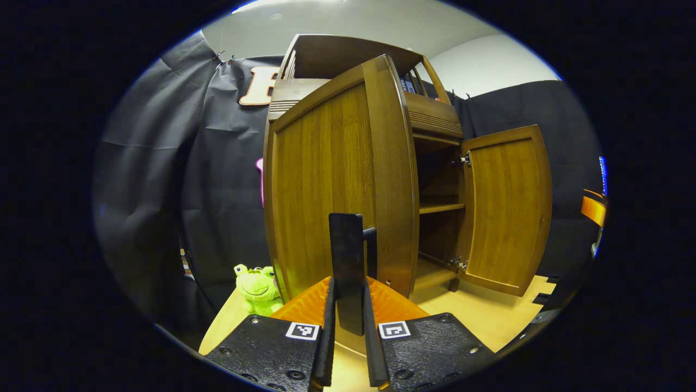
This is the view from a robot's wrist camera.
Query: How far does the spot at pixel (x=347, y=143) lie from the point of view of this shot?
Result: ~6.6 in
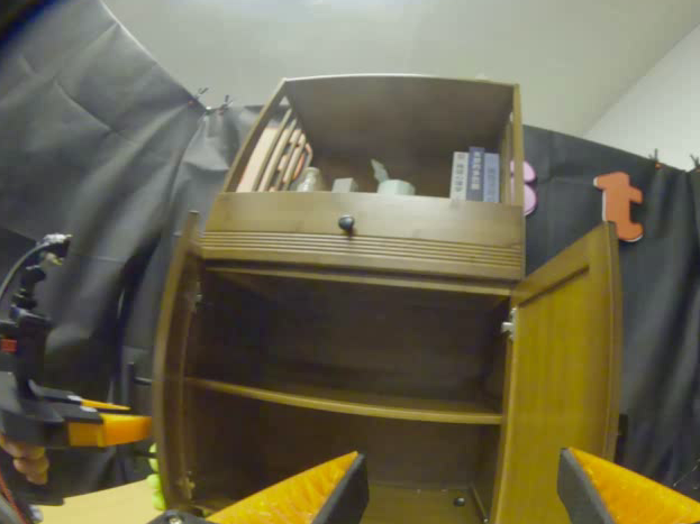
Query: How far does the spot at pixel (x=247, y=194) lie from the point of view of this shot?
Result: ~25.9 in
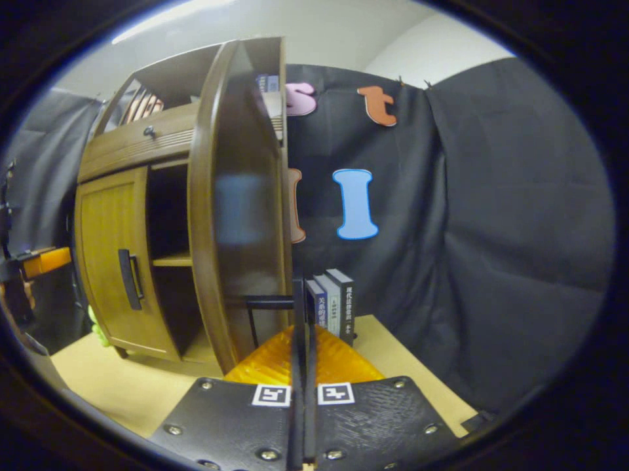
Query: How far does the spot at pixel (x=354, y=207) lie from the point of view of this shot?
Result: ~32.4 in
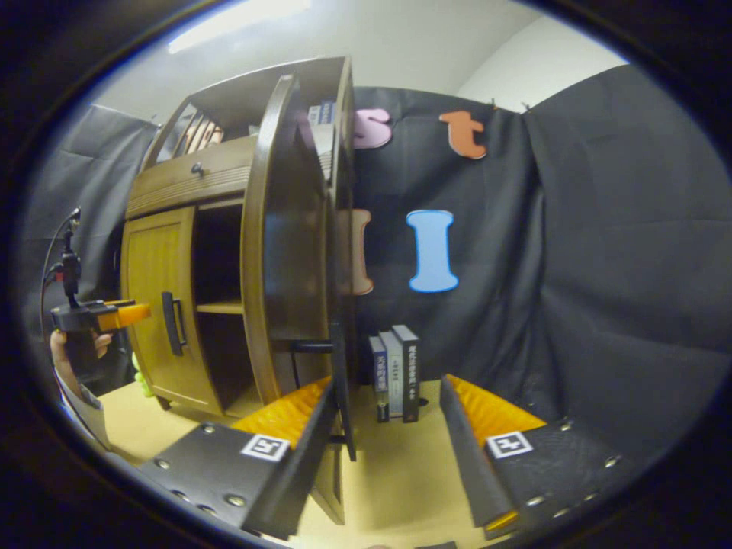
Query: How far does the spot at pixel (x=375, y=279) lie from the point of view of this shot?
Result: ~32.7 in
